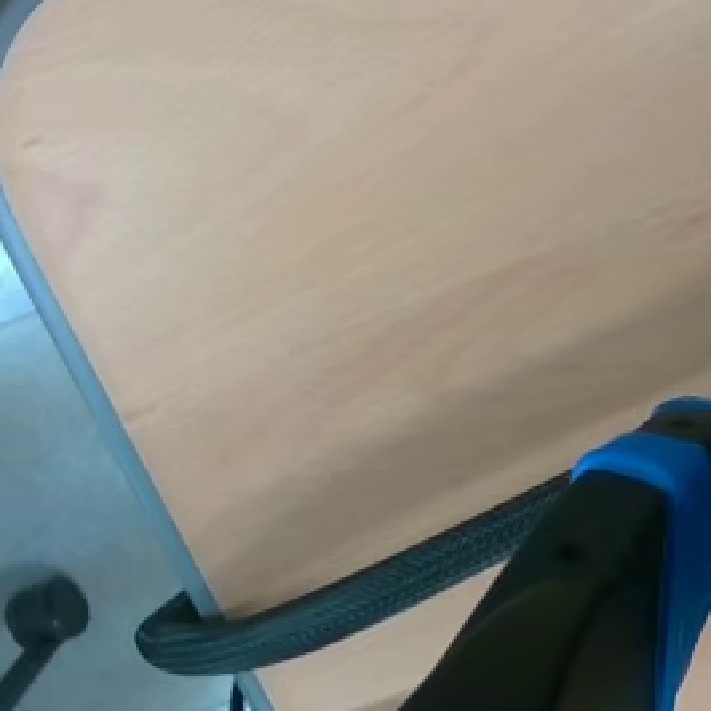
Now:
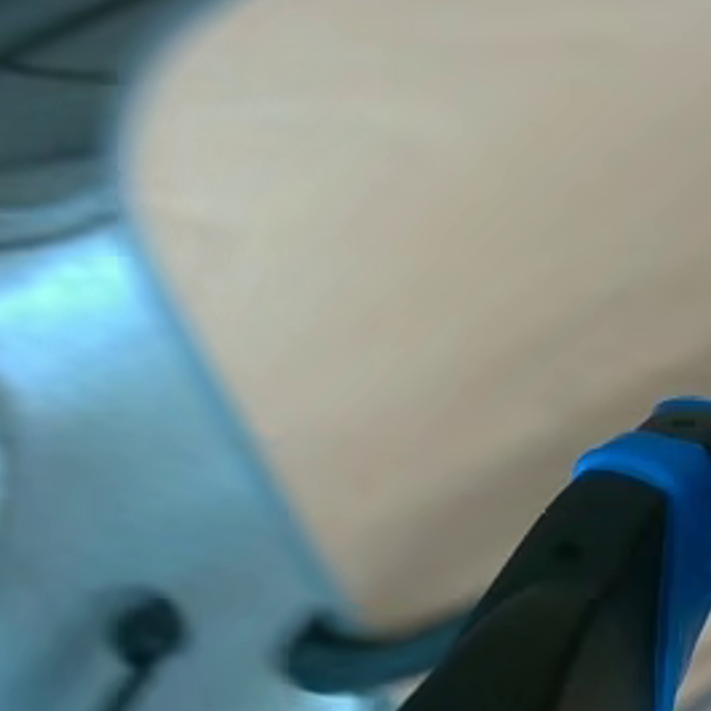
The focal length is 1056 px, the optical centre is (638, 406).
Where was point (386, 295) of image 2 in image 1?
[258, 269]
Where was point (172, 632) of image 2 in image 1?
[76, 614]
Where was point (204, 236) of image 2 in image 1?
[70, 199]
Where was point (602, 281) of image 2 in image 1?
[481, 267]
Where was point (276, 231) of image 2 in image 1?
[146, 197]
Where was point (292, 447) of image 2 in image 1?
[157, 421]
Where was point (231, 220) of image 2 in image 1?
[99, 184]
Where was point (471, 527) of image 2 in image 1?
[340, 511]
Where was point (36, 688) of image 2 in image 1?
out of view
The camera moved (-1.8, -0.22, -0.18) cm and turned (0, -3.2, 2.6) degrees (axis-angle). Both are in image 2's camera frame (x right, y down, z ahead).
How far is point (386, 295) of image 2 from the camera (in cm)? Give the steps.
Same point in image 1: (258, 269)
Lens distortion: small
Without the rotation = (258, 269) rotated by (0, 3.2, -2.6) degrees = (318, 287)
Parallax in x = 318 - 386 = -68 px
Pixels from centre = 318 - 638 = -320 px
Depth = (focal length * move right - pixels from centre * move ahead) / parallax = (1056 * (-1.8) - (-320) * (-0.18)) / (-68) = (-1900.8 - 57.6) / (-68) = -1958.4 / (-68) = 28.8 cm
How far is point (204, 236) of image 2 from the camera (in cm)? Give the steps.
Same point in image 1: (70, 199)
Lens distortion: too large to triangulate
Depth by eye ≈ 28.1 cm
